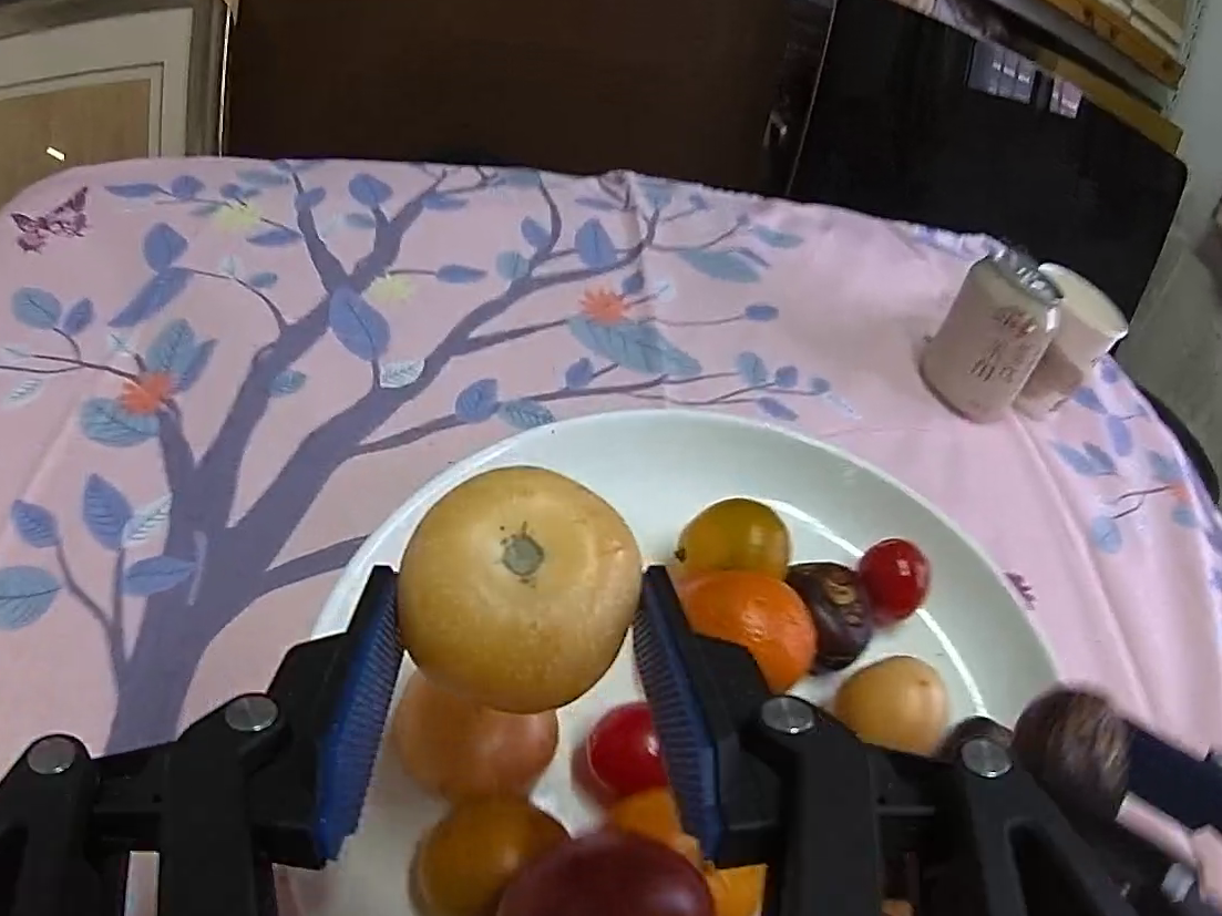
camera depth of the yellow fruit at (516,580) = 10.5 cm.
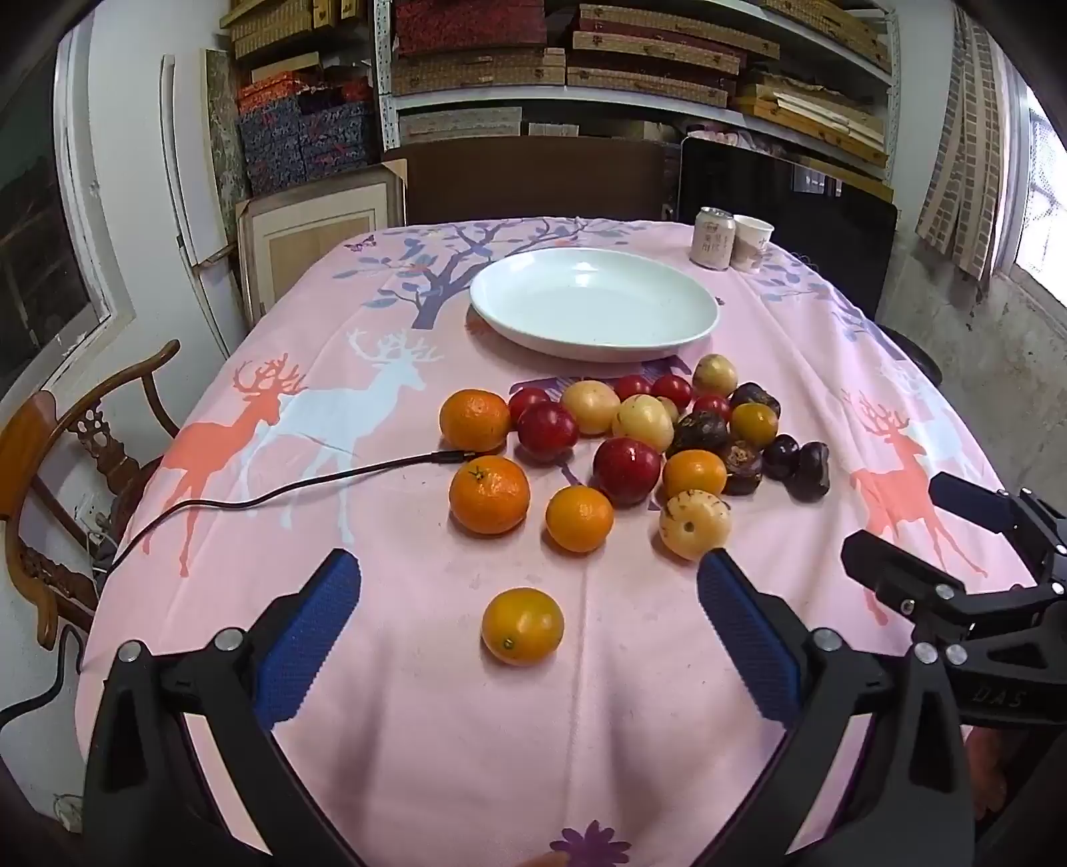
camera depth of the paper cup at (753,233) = 50.2 cm.
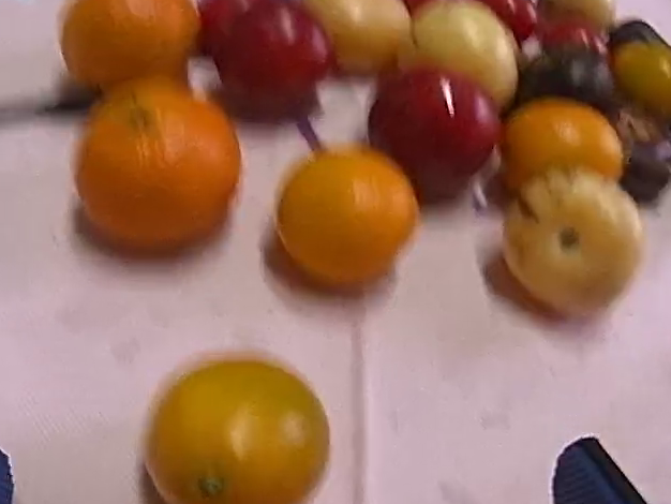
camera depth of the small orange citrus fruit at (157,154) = 15.9 cm.
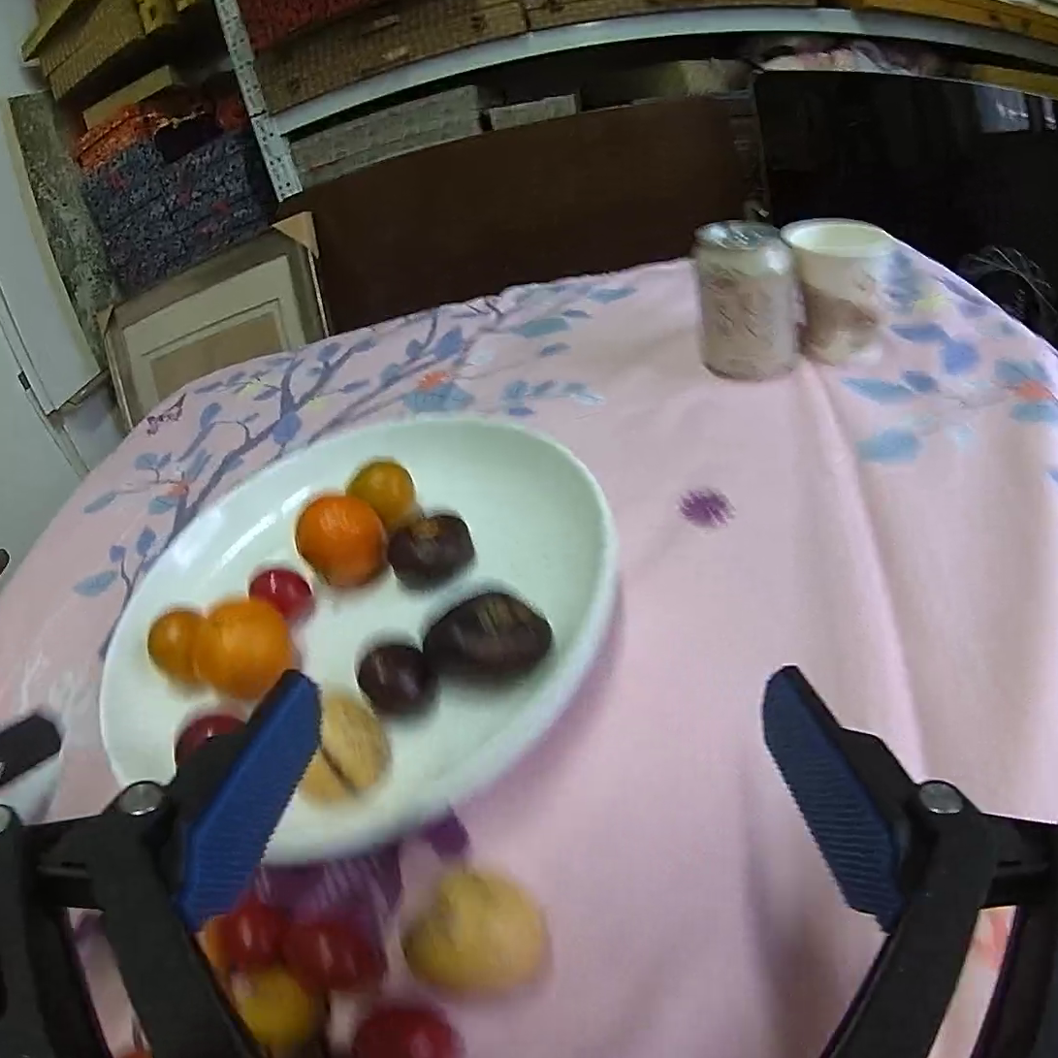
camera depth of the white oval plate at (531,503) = 28.5 cm.
